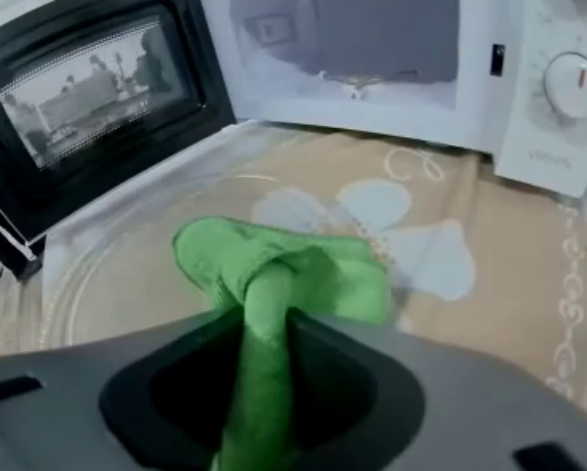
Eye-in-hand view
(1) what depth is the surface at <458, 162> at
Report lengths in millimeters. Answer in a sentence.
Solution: The scene depth at the surface at <458, 162> is 207mm.
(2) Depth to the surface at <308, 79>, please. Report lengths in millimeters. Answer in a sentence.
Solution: The distance from the camera to the surface at <308, 79> comes out to 380mm.
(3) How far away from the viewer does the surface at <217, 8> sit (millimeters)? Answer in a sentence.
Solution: The camera sees the surface at <217, 8> at a depth of 222mm.
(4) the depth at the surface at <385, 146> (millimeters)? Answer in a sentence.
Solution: The range from the camera to the surface at <385, 146> is 248mm.
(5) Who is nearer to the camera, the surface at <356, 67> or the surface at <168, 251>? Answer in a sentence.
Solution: When the surface at <356, 67> and the surface at <168, 251> are compared by distance to the camera, the closer is the surface at <168, 251>.
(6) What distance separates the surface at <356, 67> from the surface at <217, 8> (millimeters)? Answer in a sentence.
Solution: A straight line from the surface at <356, 67> to the surface at <217, 8> would be 265mm long.
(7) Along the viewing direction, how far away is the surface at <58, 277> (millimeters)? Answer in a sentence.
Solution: The z-distance from the camera to the surface at <58, 277> is 179mm.
